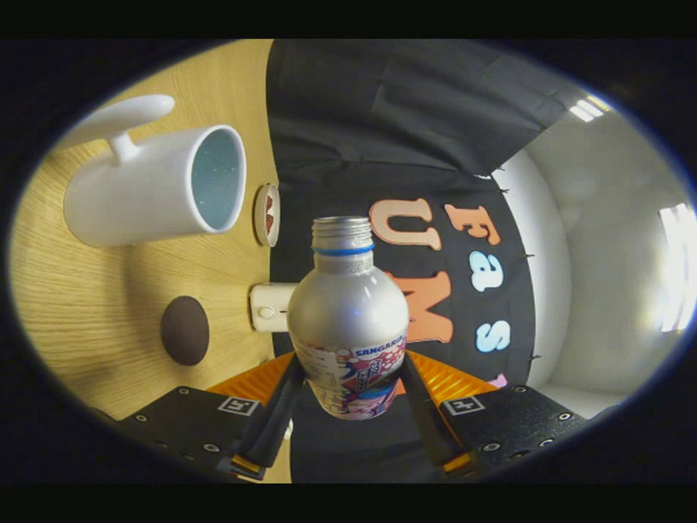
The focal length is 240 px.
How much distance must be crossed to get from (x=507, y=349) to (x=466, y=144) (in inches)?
41.30

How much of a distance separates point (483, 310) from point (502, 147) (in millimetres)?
850

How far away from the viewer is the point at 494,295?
0.874 meters

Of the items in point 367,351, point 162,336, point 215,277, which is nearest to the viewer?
point 367,351

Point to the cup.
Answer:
(155, 185)

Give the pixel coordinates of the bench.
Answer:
(93, 305)

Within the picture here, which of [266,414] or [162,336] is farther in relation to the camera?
[162,336]

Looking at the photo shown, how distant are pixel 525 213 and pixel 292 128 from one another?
55.77 inches

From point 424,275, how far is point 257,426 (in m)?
0.864

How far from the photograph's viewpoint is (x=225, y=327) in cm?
34.0

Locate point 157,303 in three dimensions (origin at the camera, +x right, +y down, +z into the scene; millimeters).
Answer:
(-172, 41, 159)

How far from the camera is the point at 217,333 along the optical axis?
0.301m

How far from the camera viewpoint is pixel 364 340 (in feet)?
0.324

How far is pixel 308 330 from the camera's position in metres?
0.103

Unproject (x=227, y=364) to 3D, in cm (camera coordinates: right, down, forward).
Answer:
(-19.8, 19.0, 31.8)

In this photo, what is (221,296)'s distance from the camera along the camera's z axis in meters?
0.333

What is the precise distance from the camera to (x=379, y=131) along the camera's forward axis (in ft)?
2.548

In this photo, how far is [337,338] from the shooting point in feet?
0.323

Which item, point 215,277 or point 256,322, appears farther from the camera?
point 256,322

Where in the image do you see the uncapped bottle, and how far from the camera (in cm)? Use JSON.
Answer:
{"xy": [348, 320], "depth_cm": 9.9}
